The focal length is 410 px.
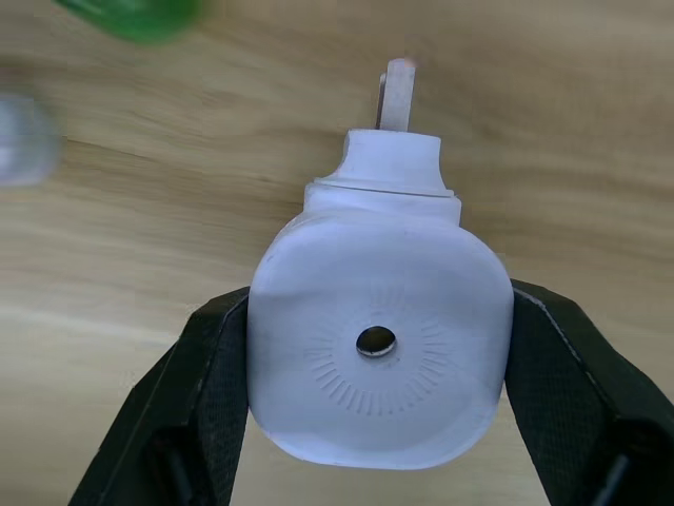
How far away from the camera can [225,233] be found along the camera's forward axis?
0.13 meters

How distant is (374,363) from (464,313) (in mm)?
21

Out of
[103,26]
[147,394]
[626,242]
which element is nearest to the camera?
[147,394]

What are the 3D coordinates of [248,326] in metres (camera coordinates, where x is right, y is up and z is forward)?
(-0.019, -0.016, 0.088)

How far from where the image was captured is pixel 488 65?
12.2 cm

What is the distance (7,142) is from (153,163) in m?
0.04

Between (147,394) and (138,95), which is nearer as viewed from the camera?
(147,394)

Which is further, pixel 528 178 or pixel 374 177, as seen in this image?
pixel 528 178

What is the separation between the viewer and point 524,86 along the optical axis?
123mm

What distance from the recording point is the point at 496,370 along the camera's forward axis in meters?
0.09

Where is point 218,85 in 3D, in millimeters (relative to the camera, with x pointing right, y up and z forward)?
(-35, 49, 122)

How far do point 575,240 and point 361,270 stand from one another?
87 mm

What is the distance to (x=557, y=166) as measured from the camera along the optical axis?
0.13 metres

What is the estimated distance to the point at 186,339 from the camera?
7.2 centimetres

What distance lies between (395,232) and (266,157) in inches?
2.38

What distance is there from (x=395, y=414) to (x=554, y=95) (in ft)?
0.34

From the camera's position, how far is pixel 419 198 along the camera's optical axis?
85 millimetres

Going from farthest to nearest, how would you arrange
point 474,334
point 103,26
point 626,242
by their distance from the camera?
point 626,242, point 103,26, point 474,334

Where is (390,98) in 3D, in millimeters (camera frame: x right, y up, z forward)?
(12, 35, 95)

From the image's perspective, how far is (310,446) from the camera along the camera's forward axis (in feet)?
0.29

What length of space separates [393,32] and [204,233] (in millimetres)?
83

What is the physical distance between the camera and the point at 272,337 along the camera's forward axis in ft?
0.28

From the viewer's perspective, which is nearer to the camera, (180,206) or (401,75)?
(401,75)
